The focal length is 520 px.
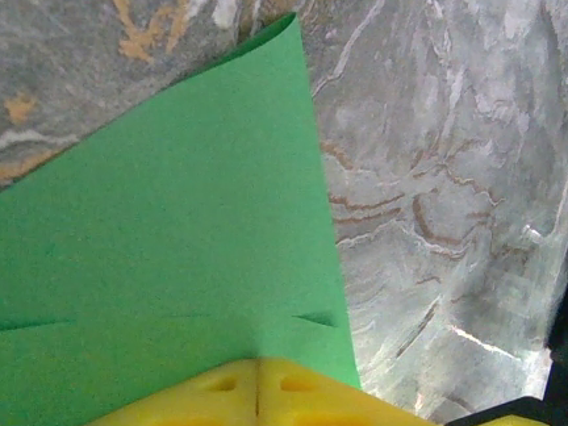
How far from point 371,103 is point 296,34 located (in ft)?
0.09

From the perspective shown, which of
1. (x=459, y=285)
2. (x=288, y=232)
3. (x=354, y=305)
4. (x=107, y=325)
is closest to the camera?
(x=107, y=325)

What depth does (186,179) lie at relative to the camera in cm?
6.5

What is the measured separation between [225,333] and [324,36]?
4.9 cm

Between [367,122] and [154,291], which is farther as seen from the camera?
[367,122]

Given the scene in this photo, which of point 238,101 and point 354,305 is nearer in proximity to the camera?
point 238,101

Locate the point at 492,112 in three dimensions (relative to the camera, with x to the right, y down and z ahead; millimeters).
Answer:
(57, -28, 146)

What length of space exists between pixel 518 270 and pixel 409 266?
0.12 metres

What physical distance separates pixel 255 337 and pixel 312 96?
0.04m

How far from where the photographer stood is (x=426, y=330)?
0.534ft

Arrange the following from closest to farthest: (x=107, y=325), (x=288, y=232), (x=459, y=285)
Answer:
1. (x=107, y=325)
2. (x=288, y=232)
3. (x=459, y=285)

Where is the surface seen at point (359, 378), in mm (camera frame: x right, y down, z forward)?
(19, 42, 135)

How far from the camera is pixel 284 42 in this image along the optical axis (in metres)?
0.07

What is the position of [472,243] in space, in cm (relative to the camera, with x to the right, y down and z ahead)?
(6.0, 1.0, 17.0)

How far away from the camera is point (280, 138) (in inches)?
3.01

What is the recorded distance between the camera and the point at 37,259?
0.05m

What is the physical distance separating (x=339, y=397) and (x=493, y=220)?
0.12 meters

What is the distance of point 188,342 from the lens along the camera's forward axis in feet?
0.25

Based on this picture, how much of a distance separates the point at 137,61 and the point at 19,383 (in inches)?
1.53

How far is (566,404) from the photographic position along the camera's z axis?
0.19 m

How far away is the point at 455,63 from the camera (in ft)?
0.39

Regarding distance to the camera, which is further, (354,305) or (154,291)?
(354,305)

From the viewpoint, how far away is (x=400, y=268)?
132 millimetres
